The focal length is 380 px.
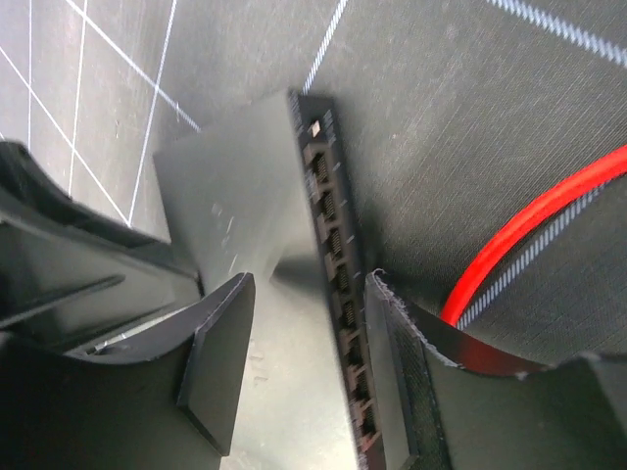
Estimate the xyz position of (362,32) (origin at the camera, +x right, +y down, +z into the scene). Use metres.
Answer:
(0.017, -0.071, 0.134)

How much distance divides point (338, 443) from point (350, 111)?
0.127 m

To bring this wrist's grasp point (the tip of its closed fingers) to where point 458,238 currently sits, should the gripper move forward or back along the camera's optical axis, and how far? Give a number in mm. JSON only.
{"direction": "back", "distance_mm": 23}

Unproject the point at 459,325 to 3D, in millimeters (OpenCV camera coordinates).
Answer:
(50, 31, 132)

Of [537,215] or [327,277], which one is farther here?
[327,277]

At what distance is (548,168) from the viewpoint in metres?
0.106

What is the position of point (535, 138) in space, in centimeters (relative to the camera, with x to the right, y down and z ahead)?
(6.2, -2.7, 10.7)

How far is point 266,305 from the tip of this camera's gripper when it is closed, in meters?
0.022

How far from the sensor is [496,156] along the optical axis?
0.114 meters

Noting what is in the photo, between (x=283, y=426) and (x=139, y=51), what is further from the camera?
(x=139, y=51)

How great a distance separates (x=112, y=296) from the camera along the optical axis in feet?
0.557

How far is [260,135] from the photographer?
140mm

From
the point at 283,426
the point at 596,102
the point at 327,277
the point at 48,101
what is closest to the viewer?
the point at 596,102

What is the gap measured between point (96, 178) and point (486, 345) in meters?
0.312

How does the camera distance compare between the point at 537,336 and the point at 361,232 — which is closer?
the point at 537,336

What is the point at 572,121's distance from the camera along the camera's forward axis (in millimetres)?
101

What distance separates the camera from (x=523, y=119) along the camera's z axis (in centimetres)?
10.8

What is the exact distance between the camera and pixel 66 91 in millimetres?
307

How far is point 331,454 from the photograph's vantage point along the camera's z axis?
15.1 cm

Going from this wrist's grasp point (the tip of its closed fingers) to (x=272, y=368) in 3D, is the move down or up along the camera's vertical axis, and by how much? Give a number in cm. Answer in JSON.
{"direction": "down", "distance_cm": 3.9}

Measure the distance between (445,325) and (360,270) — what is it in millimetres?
58

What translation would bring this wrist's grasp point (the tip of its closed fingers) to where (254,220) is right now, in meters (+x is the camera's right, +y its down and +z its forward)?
(-0.021, -0.023, 0.002)

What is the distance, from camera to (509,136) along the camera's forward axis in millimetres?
111

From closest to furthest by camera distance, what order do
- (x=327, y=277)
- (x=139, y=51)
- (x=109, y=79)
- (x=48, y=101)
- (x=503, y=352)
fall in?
(x=503, y=352)
(x=327, y=277)
(x=139, y=51)
(x=109, y=79)
(x=48, y=101)

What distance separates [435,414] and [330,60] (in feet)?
0.415

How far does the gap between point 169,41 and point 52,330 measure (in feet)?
0.512

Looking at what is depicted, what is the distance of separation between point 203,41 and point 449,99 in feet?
0.430
